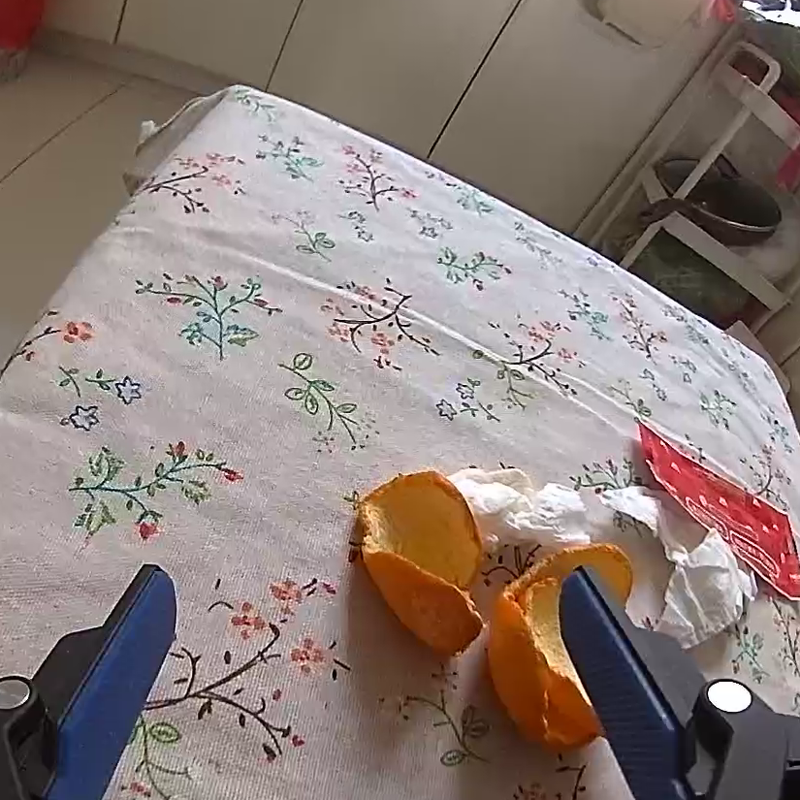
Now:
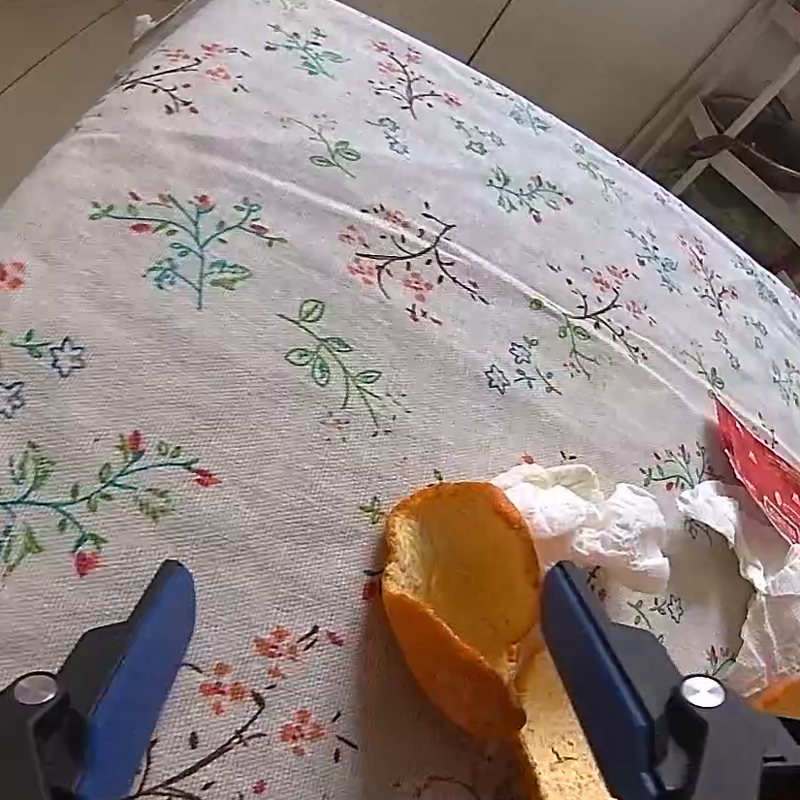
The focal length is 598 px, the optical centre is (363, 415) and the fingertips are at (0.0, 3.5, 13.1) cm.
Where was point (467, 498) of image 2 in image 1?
[423, 486]
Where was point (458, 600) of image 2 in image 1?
[417, 551]
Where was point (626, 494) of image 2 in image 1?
[553, 489]
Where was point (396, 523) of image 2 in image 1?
[368, 508]
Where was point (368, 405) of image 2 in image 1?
[347, 428]
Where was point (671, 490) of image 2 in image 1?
[599, 492]
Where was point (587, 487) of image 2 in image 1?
[520, 484]
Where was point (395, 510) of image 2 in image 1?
[368, 499]
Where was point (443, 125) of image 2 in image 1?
[401, 215]
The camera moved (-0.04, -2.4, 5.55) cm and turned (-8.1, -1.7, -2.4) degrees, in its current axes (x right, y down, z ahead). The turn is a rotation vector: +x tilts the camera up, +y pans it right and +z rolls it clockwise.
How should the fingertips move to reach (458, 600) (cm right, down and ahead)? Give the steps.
In image 1: (417, 551)
Lens distortion: small
Corrected for the turn = (417, 551) rotated by (8.1, 1.7, 2.4) degrees = (430, 467)
Parallax in y = 467 − 600 = -133 px
Pixels from centre = 467 − 415 = 52 px
Depth = (focal length × move down − pixels from centre × move ahead) / parallax = (598 × (-2.4) − 52 × 5.55) / (-133) = (-1435.2 − 288.6) / (-133) = -1723.8 / (-133) = 13.0 cm
Right of the camera ≈ 2.1 cm
Down from the camera ≈ 4.2 cm
Offset = (right, down, depth) − fingertips = (2.1, 4.2, 13.0) − (0.0, 3.5, 13.1) = (2.1, 0.7, -0.1) cm
Between the fingers? maybe
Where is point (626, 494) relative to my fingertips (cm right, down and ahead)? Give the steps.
In image 1: (553, 489)
Lens distortion: significant, but it mostly cancels in the depth
Corrected for the turn = (553, 489) rotated by (8.1, 1.7, 2.4) degrees = (570, 413)
Parallax in y = 413 − 494 = -81 px
Pixels from centre = 413 − 415 = -2 px
Depth = (focal length × move down − pixels from centre × move ahead) / parallax = (598 × (-2.4) − (-2) × 5.55) / (-81) = (-1435.2 − (-11.1)) / (-81) = -1424.1 / (-81) = 17.6 cm
Right of the camera ≈ 8.4 cm
Down from the camera ≈ 2.5 cm
Offset = (right, down, depth) − fingertips = (8.4, 2.5, 17.6) − (0.0, 3.5, 13.1) = (8.4, -1.0, 4.5) cm
Between the fingers? no
